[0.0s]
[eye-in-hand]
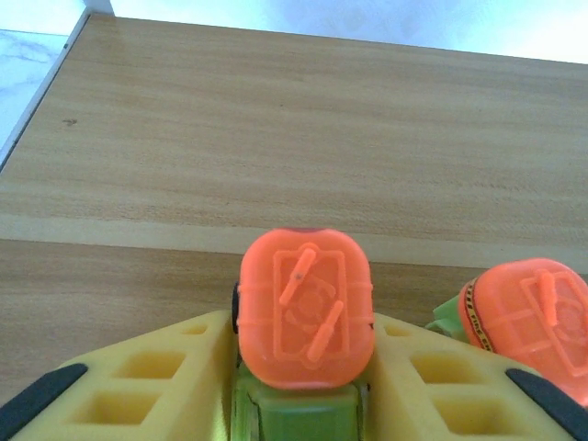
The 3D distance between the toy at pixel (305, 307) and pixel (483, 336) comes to 4 centimeters.
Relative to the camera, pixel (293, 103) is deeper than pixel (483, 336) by 7 centimeters.
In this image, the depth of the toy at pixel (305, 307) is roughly 7 centimeters.
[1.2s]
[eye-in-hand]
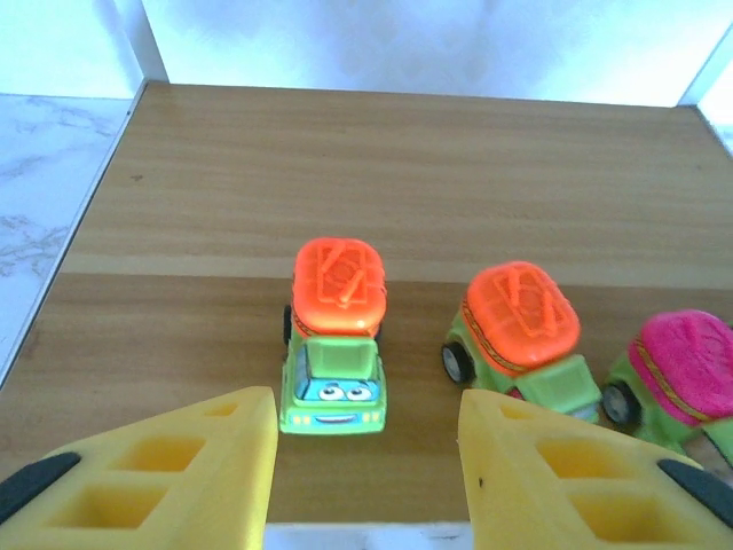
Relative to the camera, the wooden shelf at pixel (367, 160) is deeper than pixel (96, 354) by 6 centimeters.
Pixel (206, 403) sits 8 centimeters from the camera.
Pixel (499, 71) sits 46 centimeters from the camera.
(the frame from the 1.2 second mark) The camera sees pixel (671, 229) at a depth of 19 centimeters.
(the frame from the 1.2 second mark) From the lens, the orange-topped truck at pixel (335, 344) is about 11 centimeters away.
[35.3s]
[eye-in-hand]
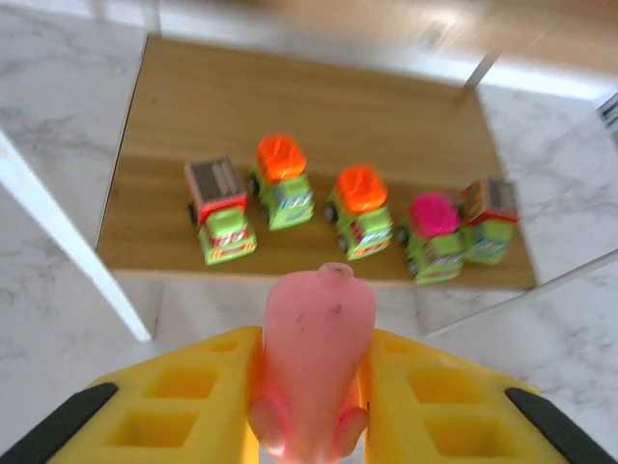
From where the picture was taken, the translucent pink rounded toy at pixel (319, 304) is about 8 centimeters away.
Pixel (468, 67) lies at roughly 60 centimeters from the camera.
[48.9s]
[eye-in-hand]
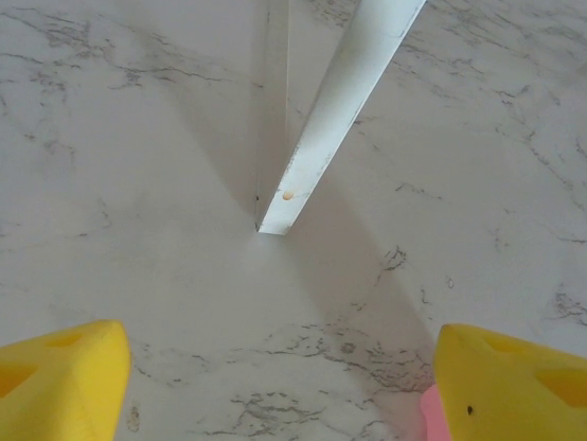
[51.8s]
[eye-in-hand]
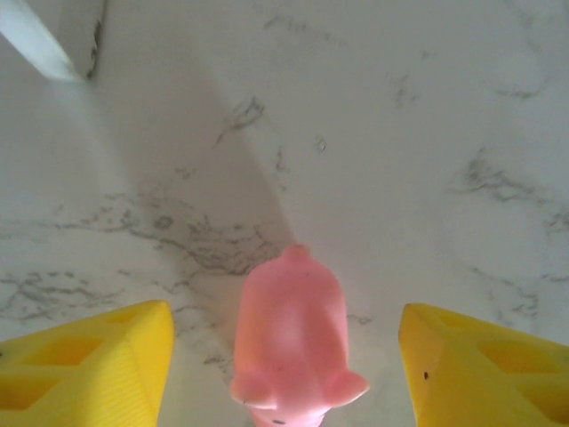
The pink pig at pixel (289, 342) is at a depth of 8 centimeters.
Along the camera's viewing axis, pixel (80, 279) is 10 centimeters out.
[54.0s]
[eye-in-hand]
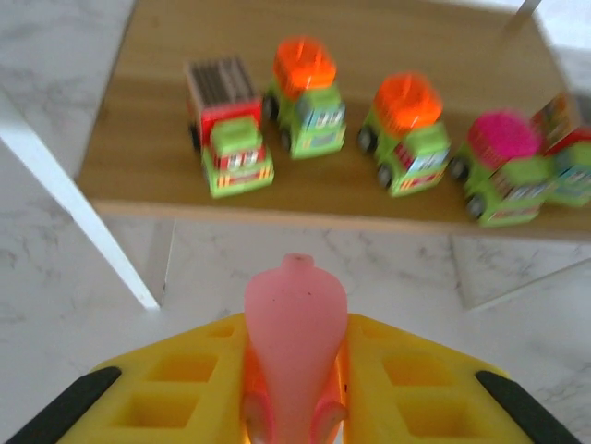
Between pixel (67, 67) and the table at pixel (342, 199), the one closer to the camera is the table at pixel (342, 199).
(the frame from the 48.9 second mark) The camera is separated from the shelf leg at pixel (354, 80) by 9 centimeters.
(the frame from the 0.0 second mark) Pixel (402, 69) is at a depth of 17 centimeters.
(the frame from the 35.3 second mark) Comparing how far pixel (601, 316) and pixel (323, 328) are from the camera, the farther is pixel (601, 316).
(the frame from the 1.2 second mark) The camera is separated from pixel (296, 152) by 20 centimeters.
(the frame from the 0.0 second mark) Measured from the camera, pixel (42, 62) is 38 centimeters away.
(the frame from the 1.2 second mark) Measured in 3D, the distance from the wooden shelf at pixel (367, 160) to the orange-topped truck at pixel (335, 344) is 11 centimeters.
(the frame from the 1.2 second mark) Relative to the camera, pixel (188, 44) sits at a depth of 43 centimeters.
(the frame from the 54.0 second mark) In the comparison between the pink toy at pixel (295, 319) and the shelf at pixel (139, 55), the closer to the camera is the pink toy.
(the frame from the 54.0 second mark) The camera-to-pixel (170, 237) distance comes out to 33 centimeters.
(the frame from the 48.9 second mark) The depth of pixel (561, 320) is 19 centimeters.
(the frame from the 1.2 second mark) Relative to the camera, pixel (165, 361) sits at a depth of 14 centimeters.
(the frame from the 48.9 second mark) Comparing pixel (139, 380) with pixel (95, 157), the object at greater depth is pixel (95, 157).
